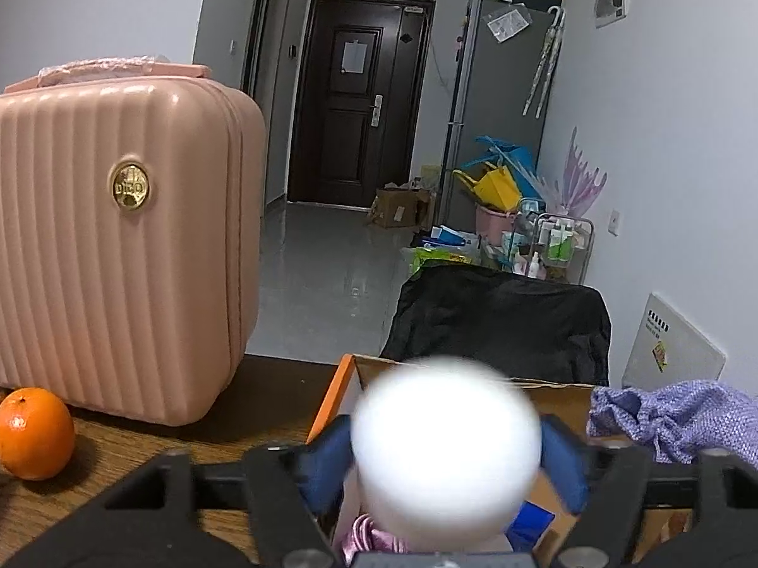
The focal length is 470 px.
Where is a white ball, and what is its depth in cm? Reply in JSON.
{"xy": [444, 437], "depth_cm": 12.2}
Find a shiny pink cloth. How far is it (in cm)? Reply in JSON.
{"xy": [363, 536], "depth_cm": 20.0}
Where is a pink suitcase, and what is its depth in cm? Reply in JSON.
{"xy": [103, 189], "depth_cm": 21.3}
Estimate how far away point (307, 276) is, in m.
2.806
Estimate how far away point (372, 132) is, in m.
4.325
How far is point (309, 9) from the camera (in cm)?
374.7
